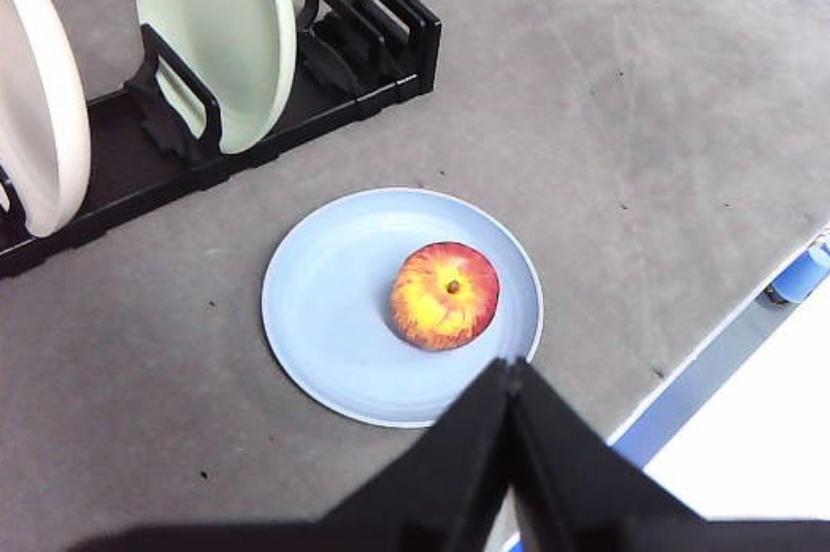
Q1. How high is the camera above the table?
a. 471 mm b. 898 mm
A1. a

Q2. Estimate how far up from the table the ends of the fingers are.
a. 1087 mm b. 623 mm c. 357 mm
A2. c

